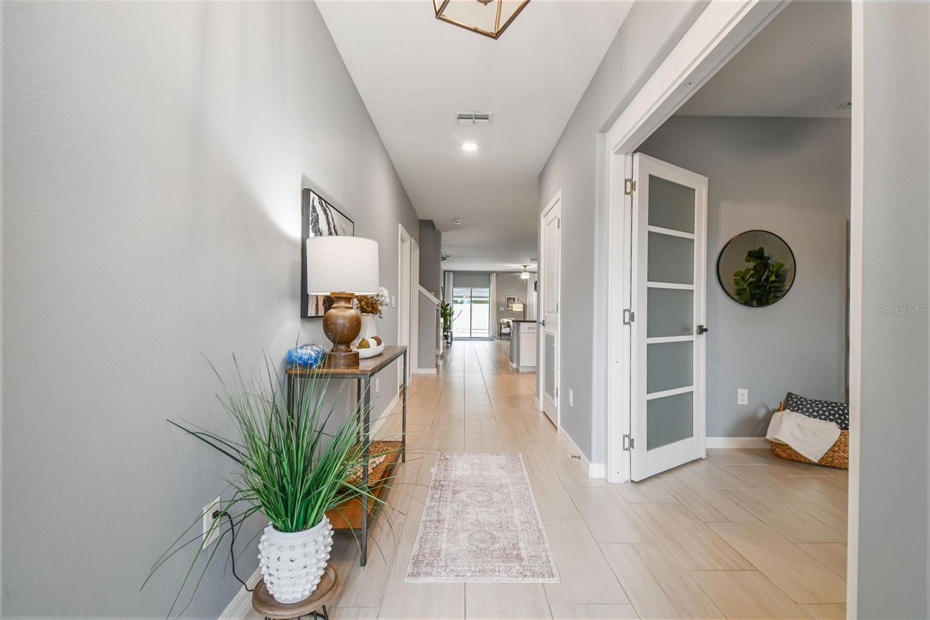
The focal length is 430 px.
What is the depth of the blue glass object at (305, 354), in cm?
173.3
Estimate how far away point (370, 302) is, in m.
2.43
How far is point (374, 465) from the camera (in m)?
2.12
